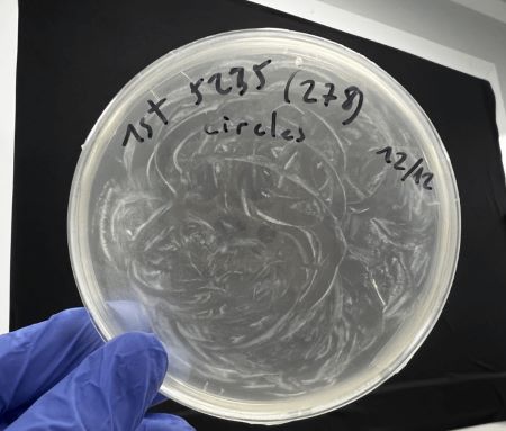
(1) Measure how far the petri dish at pixel x=264, y=222 and the surface at x=120, y=181 are from each other.
Solution: The vector from the petri dish at pixel x=264, y=222 to the surface at x=120, y=181 has a length of 3.5cm.
(2) Depth to the surface at x=163, y=115, please.
Solution: The distance from the camera to the surface at x=163, y=115 comes out to 15.7cm.
(3) camera to the petri dish at pixel x=264, y=222 distance pls
Solution: The petri dish at pixel x=264, y=222 has a depth from the camera of 16.4cm.
(4) Tell me if the surface at x=219, y=299 is nearer to the camera than 6cm.
Solution: No
(5) Depth estimate for the surface at x=313, y=190, please.
Solution: The camera is separated from the surface at x=313, y=190 by 16.6cm.
(6) Where along the depth axis is the surface at x=120, y=181, counting from the camera?
Solution: Judging by eye, the surface at x=120, y=181 is 15.5cm from the camera.
(7) How much distance lies between the surface at x=163, y=115 and the surface at x=313, y=190, point to point?
Solution: The 3D distance between the surface at x=163, y=115 and the surface at x=313, y=190 comes to 3.9cm.
